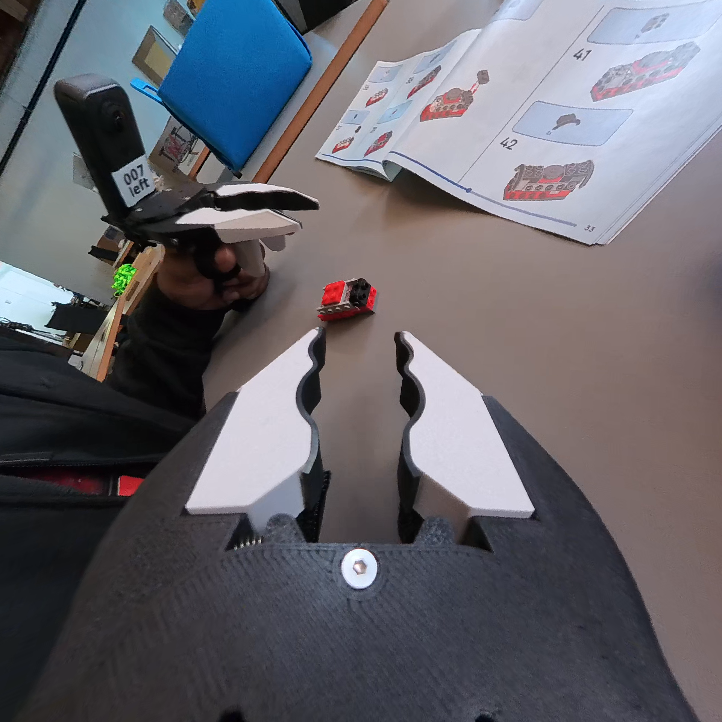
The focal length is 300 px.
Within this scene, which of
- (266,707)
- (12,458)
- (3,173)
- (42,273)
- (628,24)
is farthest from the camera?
(42,273)

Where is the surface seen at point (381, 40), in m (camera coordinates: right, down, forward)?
(0.027, -0.422, 0.399)

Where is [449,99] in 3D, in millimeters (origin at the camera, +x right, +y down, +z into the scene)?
(60, -176, 204)

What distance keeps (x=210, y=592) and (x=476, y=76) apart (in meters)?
0.284

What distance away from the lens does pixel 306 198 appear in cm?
25.2

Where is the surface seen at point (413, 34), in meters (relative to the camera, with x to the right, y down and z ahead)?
(0.059, -0.368, 0.341)

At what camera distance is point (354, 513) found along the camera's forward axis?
16.2cm

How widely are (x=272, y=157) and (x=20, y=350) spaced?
82.9cm

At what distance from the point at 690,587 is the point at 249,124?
49.16 inches

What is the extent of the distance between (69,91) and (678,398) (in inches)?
14.69

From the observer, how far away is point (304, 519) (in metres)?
0.173

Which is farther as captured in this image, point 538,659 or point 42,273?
point 42,273

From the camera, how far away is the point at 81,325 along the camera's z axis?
2471mm

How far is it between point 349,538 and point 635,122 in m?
0.245

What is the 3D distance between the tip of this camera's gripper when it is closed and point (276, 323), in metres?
0.166

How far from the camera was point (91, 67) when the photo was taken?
165.65 inches

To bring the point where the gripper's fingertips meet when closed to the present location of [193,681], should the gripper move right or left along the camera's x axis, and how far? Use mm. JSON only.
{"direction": "left", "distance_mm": 20}

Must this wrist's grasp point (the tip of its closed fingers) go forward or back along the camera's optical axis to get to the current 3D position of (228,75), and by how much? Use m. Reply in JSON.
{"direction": "forward", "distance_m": 0.696}

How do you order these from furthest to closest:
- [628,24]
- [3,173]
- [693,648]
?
[3,173]
[628,24]
[693,648]

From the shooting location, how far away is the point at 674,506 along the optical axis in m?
0.092

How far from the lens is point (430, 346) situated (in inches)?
6.72

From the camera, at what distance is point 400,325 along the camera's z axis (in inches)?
7.52

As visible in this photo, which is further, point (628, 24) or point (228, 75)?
point (228, 75)

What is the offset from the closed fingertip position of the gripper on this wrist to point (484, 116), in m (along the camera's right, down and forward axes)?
(0.079, -0.140, 0.038)

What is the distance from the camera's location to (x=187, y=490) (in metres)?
0.066

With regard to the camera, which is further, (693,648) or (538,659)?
(693,648)

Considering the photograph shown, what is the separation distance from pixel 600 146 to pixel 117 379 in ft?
1.487
